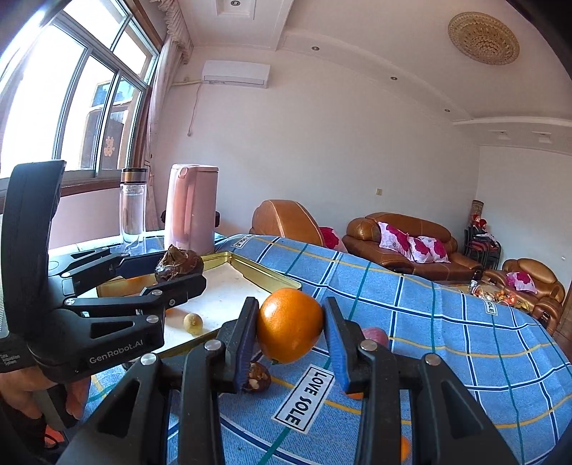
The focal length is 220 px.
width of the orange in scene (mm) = 32
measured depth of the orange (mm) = 97
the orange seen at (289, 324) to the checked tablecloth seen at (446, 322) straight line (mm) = 373
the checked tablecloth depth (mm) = 308
